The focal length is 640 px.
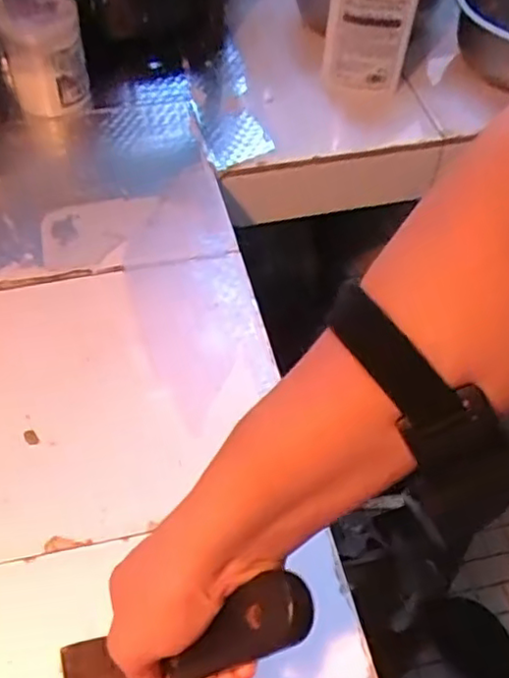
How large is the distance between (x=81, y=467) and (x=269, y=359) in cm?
17.3

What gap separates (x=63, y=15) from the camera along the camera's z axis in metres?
0.65

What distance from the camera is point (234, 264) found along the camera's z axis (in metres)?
0.59

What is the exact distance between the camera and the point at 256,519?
0.911ft

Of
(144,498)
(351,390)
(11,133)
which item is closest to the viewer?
(351,390)

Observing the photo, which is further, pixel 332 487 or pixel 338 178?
pixel 338 178

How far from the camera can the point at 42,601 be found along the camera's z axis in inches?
15.79

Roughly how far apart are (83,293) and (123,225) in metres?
0.09

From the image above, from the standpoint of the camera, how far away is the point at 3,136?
0.67 metres

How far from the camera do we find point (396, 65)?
0.75 m

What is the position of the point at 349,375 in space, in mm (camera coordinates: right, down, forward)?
(39, 16, 271)

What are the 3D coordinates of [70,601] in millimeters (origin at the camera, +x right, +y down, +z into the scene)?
(-121, 172, 402)

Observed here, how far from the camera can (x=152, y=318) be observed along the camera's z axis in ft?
1.82

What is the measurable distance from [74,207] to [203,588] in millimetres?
452

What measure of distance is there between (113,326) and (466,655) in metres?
0.88

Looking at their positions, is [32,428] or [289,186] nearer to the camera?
[32,428]

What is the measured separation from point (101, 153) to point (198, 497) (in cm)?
50.3

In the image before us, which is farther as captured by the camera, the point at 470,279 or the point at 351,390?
the point at 351,390

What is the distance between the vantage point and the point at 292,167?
697 millimetres

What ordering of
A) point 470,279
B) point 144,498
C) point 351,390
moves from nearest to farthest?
point 470,279
point 351,390
point 144,498

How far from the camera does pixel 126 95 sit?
2.408 feet

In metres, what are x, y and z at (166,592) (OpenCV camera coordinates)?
(-0.040, 0.115, 0.282)

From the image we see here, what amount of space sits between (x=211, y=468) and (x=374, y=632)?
0.92 m
